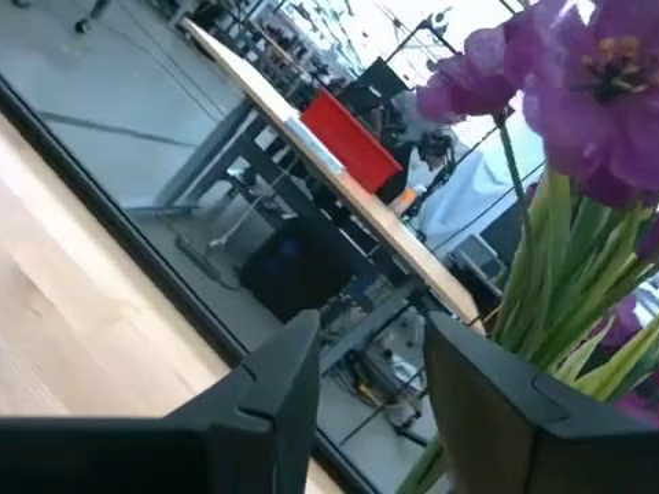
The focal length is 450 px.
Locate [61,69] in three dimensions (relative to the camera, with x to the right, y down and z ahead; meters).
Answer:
(-1.649, -1.091, 2.711)

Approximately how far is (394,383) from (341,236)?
1015mm

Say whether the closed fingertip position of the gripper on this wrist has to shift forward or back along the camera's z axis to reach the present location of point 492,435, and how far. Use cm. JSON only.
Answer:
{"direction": "back", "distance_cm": 3.9}

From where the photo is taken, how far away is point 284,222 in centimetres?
252.4

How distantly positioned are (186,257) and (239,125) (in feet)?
2.375

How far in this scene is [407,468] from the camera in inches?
96.16

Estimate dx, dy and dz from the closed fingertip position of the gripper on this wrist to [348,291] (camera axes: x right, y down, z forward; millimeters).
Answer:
(98, 245, 2531)

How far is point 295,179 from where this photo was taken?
2645mm

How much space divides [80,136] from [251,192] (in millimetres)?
1021

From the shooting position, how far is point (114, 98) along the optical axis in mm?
3015

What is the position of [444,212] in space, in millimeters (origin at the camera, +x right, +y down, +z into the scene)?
(726, -222, 2824)

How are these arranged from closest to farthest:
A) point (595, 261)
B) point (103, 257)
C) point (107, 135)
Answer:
point (595, 261) → point (103, 257) → point (107, 135)

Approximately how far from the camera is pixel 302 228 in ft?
8.088

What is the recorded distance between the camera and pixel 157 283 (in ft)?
1.424

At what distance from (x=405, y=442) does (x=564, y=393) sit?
285.6cm

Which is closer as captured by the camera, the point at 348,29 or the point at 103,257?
the point at 103,257

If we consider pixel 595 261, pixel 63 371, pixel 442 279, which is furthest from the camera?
pixel 442 279

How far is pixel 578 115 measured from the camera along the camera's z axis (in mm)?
103

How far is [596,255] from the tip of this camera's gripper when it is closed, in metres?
0.063

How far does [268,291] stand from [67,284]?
2.198 m

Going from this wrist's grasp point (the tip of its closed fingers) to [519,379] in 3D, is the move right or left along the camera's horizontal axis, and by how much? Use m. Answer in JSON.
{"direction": "right", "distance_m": 0.020}

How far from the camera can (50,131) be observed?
1.473 feet

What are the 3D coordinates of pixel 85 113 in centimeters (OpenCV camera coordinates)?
(-139.7, -76.7, 253.4)

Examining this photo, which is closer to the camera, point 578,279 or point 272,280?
point 578,279

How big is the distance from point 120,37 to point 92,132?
7.309ft

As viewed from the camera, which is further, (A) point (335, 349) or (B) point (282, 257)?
(B) point (282, 257)

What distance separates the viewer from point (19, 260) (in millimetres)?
330
